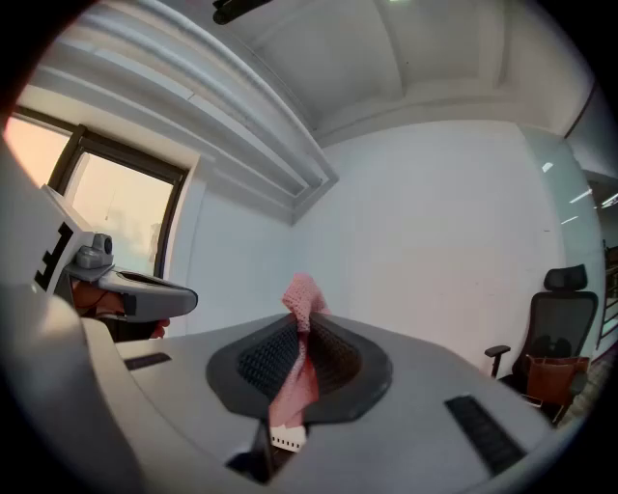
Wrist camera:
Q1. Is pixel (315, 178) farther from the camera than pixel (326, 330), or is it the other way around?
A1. Pixel (315, 178).

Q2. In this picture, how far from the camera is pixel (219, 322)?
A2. Approximately 852 millimeters.

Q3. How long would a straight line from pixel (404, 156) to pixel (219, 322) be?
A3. Approximately 1988 millimeters.

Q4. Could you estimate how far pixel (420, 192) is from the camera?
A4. Approximately 935 millimeters.

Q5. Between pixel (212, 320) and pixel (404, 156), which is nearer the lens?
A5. Pixel (212, 320).

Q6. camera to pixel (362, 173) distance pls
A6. Approximately 1242 millimeters.

